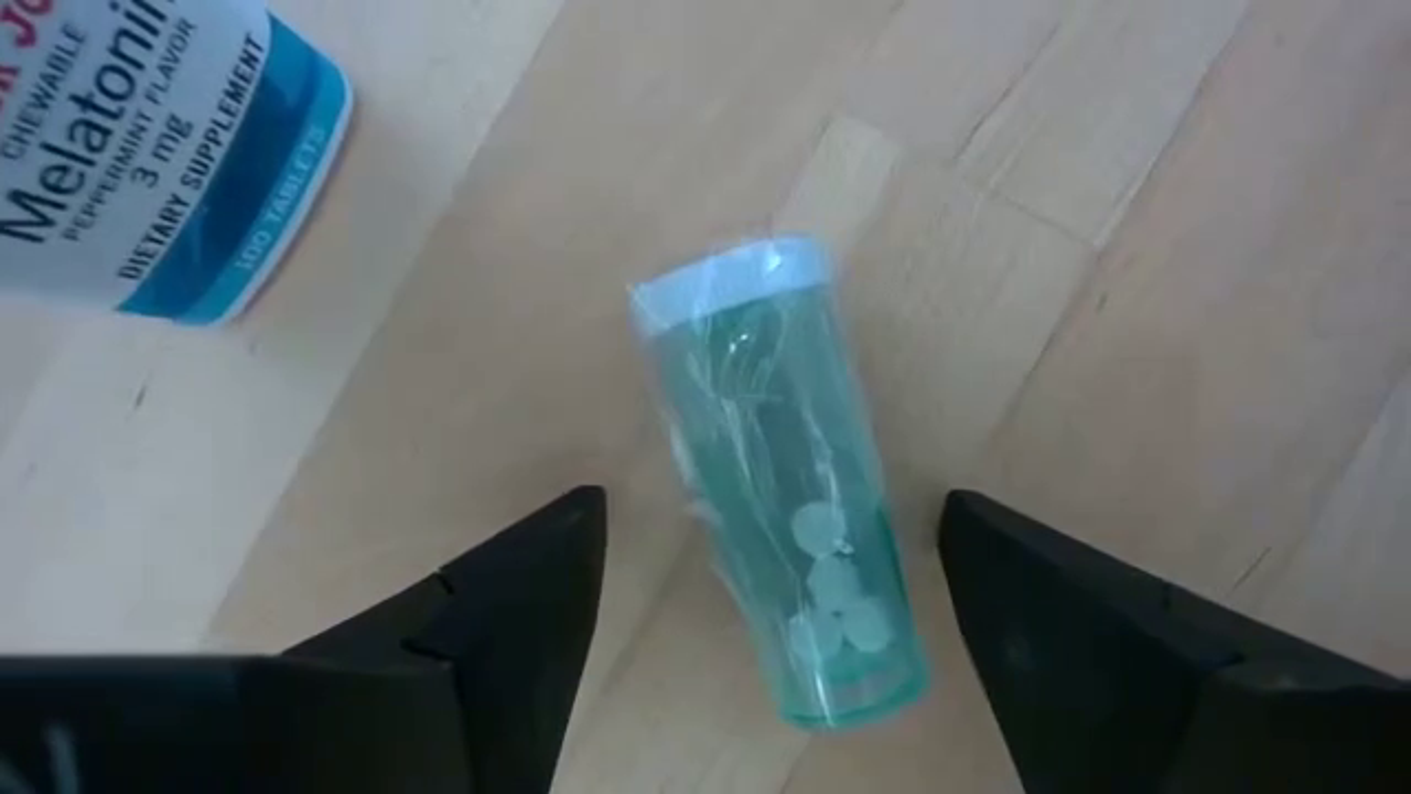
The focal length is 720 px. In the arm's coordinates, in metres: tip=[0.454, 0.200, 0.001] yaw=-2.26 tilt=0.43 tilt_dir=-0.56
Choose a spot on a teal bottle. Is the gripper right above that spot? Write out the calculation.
Teal bottle: pixel (781, 539)
Spot straight below the gripper: (777, 528)
Error right in the picture ≈ 0.001 m
Error up in the picture ≈ -0.001 m
Picture right, in the arm's axes = (cos(yaw), sin(yaw)) = (cos(-2.26), sin(-2.26)) = (-0.636, -0.772)
Picture up, in the arm's axes = (-sin(yaw), cos(yaw)) = (0.772, -0.636)
Move = error right × picture right + error up × picture up = 0.001 × (-0.636, -0.772) + (-0.001) × (0.772, -0.636) = (-0.001, 0.000) m
New position = tip + move = (0.454, 0.200) + (-0.001, 0.000) = (0.453, 0.200) m
Distance to move = √((-0.001)² + 0.000²) = 0.001 m
Lined up (within 0.02 m)? 0.001 < 0.02, so yes
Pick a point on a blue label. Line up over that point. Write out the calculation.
Blue label: pixel (155, 142)
Spot straight below the gripper: (777, 528)
Error right in the picture ≈ -0.074 m
Error up in the picture ≈ 0.048 m
Picture right, in the arm's axes = (cos(yaw), sin(yaw)) = (cos(-2.26), sin(-2.26)) = (-0.636, -0.772)
Picture up, in the arm's axes = (-sin(yaw), cos(yaw)) = (0.772, -0.636)
Move = error right × picture right + error up × picture up = -0.074 × (-0.636, -0.772) + 0.048 × (0.772, -0.636) = (0.084, 0.027) m
New position = tip + move = (0.454, 0.200) + (0.084, 0.027) = (0.538, 0.227) m
Distance to move = √(0.084² + 0.027²) = 0.088 m
Lined up to begin with (within 0.02 m)? 0.088 ≥ 0.02, so no
